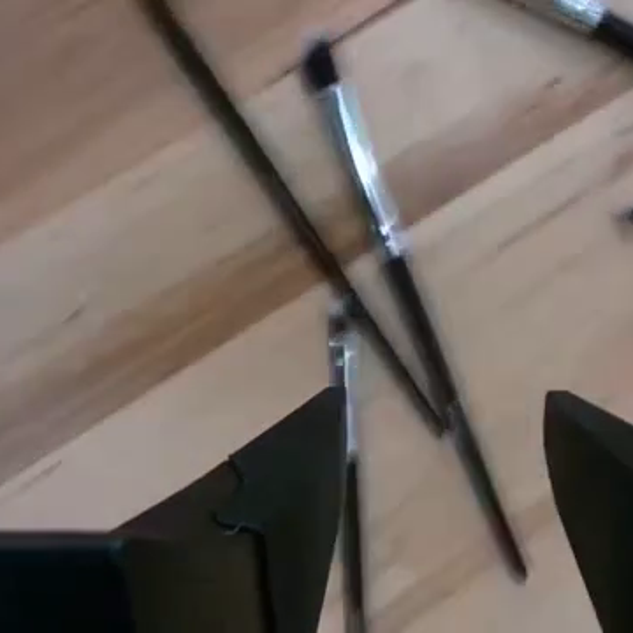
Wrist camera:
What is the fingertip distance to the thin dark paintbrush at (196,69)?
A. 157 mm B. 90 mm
B
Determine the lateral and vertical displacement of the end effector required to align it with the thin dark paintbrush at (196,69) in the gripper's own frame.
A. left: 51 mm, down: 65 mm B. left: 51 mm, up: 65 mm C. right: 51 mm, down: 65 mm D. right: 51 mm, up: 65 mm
B
